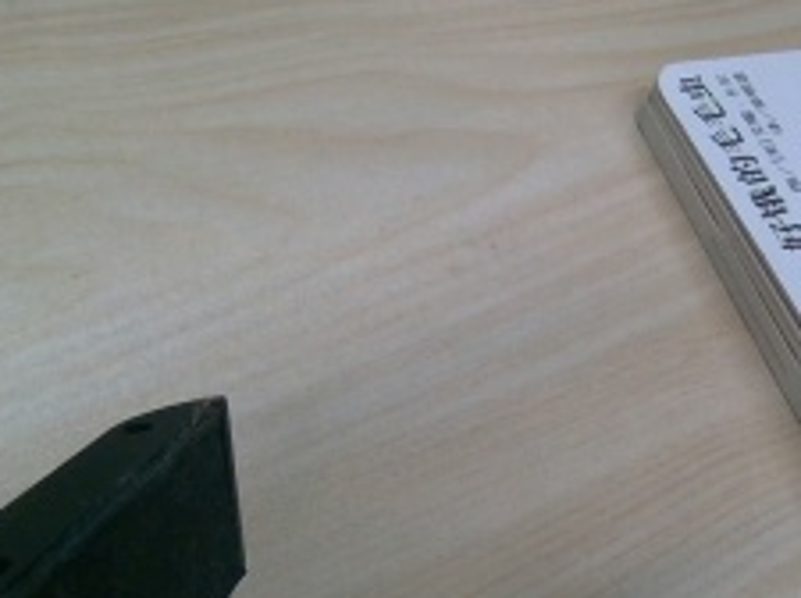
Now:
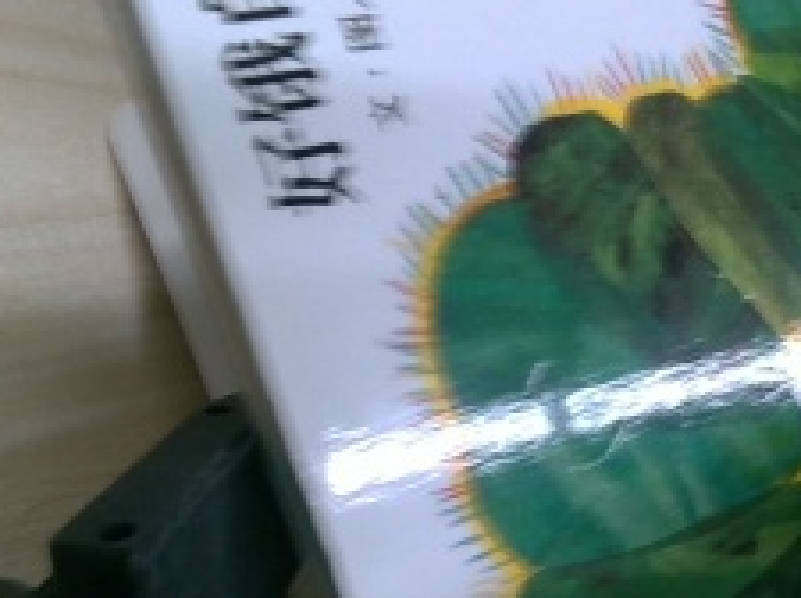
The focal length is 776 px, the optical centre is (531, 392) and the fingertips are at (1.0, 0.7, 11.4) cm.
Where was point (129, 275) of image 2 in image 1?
[666, 213]
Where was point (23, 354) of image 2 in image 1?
[640, 266]
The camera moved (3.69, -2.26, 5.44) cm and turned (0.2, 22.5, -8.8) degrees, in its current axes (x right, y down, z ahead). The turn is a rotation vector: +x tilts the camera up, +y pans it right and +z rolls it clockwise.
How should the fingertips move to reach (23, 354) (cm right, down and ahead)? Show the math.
In image 1: (640, 266)
Lens distortion: small
With the camera's turn undone = (640, 266) rotated by (-0.2, -22.5, 8.8) degrees = (350, 261)
Parallax in x = 350 − 23 = 327 px
Pixels from centre = 350 − 531 = -181 px
Depth = (focal length × move right − pixels from centre × move ahead) ÷ parallax = (776 × 3.69 − (-181) × 5.44) ÷ 327 = (2863.44 − (-984.64)) ÷ 327 = 3848.08 ÷ 327 = 11.8 cm
Right of the camera = (x − centre x) × depth ÷ focal length = (23 − 531) × 11.8 ÷ 776 = -7.7 cm
Down from the camera = (y − centre y) × depth ÷ focal length = (354 − 392) × 11.8 ÷ 776 = -0.6 cm
Offset = (right, down, depth) − fingertips = (-7.7, -0.6, 11.8) − (1.0, 0.7, 11.4) = (-8.7, -1.3, 0.4) cm
If I closed now, would that point be between the fingertips? no
